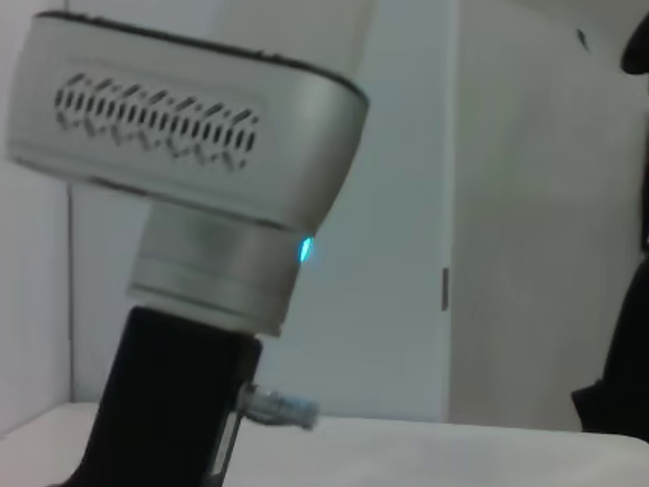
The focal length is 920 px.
Q: For this image, determine the depth of the spot at (11, 459). I need it in inches. Number only.
A: 31.4
Q: What is the Euclidean distance between the spot at (637, 419) and the spot at (332, 291), in inches? Number only.
A: 14.4
Q: farther from camera: the spot at (477, 269) than the spot at (332, 291)? Answer yes or no.
A: yes
Q: Let me know the depth of the spot at (540, 395). I need it in inches. Number only.
A: 73.0
Q: How far into the scene is the spot at (433, 138), counting from the camera, in inches? Number only.
A: 35.2
Q: How far off is the spot at (637, 419) from whoever took this picture, in inches? Number only.
A: 39.2
Q: Straight-line distance, the spot at (433, 138) to the spot at (477, 269), in inches? Number only.
A: 38.3
Q: What's the spatial distance between the spot at (540, 395) and the spot at (11, 459), in inches? Number only.
A: 50.1
